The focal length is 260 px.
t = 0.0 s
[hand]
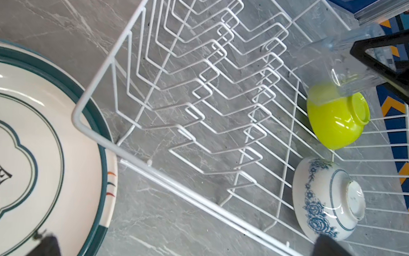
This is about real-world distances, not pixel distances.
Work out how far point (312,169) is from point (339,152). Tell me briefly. Close to 186 mm.
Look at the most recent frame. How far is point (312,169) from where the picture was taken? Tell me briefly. Roughly 388 mm from the viewpoint.
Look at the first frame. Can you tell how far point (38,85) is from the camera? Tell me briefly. Estimated at 205 mm.
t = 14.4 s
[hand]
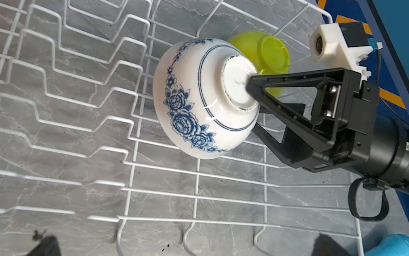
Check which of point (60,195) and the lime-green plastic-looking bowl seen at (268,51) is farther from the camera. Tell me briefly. Looks like the lime-green plastic-looking bowl seen at (268,51).
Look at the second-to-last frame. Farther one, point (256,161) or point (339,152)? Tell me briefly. Point (339,152) is further.
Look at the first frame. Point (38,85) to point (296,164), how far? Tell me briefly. It comes to 390 mm.
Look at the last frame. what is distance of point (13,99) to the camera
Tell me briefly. I'd estimate 257 mm.
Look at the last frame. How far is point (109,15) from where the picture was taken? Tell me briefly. 328 mm.
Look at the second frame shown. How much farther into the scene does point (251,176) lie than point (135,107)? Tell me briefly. by 76 mm
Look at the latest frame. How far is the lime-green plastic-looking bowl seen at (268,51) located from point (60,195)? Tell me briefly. ~295 mm
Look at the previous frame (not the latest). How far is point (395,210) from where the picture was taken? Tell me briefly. Its depth is about 618 mm.
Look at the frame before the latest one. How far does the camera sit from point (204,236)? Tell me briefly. About 323 mm.
